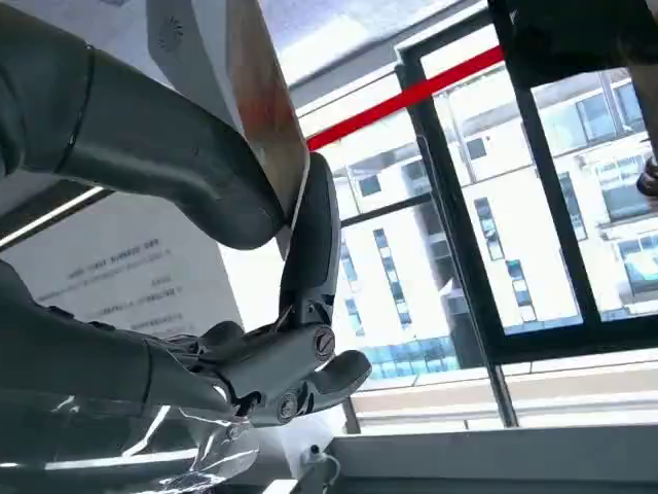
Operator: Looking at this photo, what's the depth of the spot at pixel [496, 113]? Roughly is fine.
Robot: It's about 348 cm away.
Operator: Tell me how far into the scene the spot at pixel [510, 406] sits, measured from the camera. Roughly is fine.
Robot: About 358 cm from the camera.
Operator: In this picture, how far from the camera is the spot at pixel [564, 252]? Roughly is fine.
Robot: About 333 cm.
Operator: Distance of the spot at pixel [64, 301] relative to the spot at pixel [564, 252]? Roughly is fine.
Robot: About 413 cm, straight-line.
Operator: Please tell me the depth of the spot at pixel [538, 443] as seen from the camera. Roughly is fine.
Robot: The depth is 304 cm.
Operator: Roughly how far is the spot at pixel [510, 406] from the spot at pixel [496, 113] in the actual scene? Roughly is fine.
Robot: approx 226 cm
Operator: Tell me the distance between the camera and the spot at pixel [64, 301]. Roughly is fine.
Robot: 380 cm from the camera.
